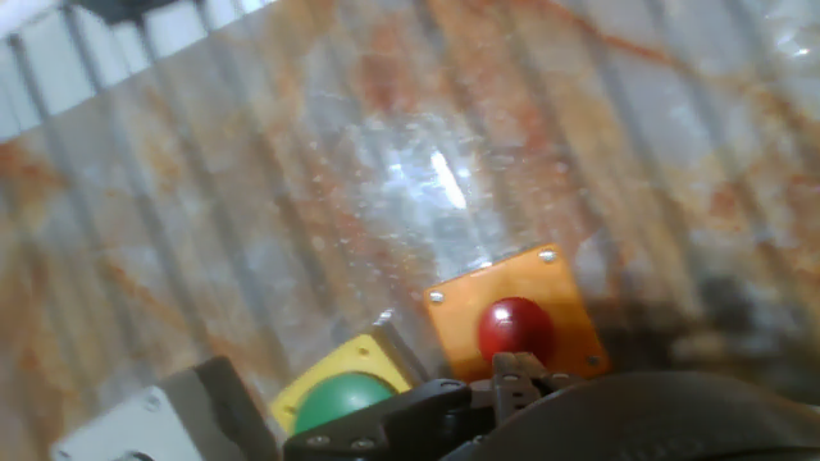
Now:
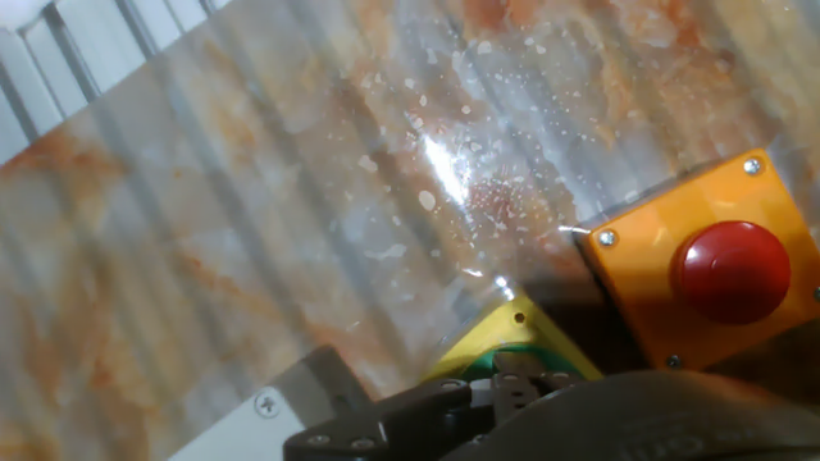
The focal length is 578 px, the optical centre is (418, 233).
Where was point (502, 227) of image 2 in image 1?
[378, 273]
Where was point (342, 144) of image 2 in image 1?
[253, 187]
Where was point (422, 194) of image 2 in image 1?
[315, 237]
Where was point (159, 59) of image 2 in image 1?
[106, 94]
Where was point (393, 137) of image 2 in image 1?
[296, 187]
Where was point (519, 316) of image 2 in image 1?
[363, 351]
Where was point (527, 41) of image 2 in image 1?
[411, 125]
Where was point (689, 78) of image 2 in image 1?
[535, 173]
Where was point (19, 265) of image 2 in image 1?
out of view
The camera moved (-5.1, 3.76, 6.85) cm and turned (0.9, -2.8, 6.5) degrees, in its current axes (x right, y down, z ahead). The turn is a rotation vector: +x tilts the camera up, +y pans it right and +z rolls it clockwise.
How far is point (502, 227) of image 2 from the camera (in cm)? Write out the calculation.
In image 1: (378, 273)
Lens distortion: small
With the camera's turn undone = (378, 273) rotated by (-0.9, 2.8, -6.5) degrees = (412, 285)
Shift in x = 412 - 502 = -90 px
Pixels from centre = 412 - 418 = -6 px
Depth = (focal length * move right - pixels from centre * move ahead) / shift = (578 * (-5.1) - (-6) * 6.85) / (-90) = (-2947.8 - (-41.1)) / (-90) = -2906.7 / (-90) = 32.3 cm
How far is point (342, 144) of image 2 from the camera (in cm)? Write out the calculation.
In image 1: (253, 187)
Lens distortion: small
With the camera's turn undone = (253, 187) rotated by (-0.9, 2.8, -6.5) degrees = (280, 214)
Shift in y = 214 - 144 = 70 px
Pixels from centre = 214 - 233 = -19 px
Depth = (focal length * move down - pixels from centre * move ahead) / shift = (578 * 3.76 - (-19) * 6.85) / 70 = (2173.28 - (-130.15)) / 70 = 2303.43 / 70 = 32.9 cm
